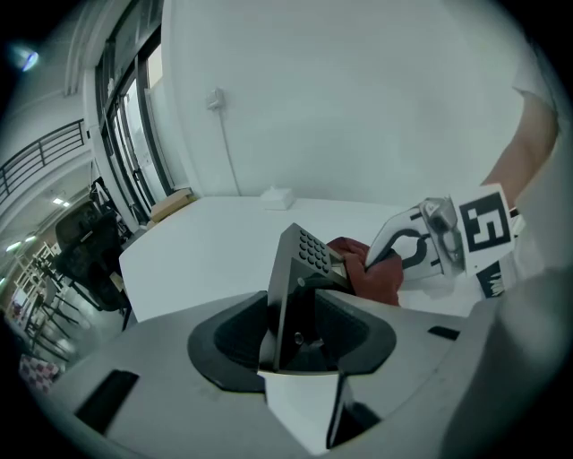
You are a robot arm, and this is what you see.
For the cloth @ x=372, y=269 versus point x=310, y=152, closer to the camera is the cloth @ x=372, y=269.
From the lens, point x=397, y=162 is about 37.2 cm away.
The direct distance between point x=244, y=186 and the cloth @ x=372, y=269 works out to 65.4 cm.
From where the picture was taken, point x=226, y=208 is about 55.2 cm away.
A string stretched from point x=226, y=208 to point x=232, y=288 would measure 41.2 cm.
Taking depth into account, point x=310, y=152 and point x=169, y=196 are 93.5 cm apart.
